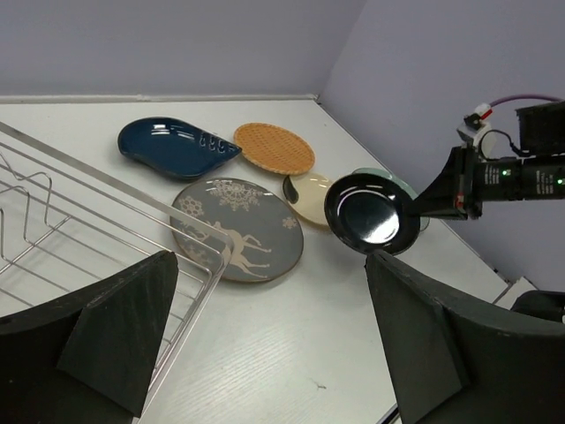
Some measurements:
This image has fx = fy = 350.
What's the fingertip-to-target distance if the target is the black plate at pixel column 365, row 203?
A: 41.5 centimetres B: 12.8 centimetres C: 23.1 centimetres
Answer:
A
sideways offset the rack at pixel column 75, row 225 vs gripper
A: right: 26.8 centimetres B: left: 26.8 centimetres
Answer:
B
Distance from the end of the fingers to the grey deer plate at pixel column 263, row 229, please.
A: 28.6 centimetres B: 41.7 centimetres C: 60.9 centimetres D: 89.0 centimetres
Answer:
B
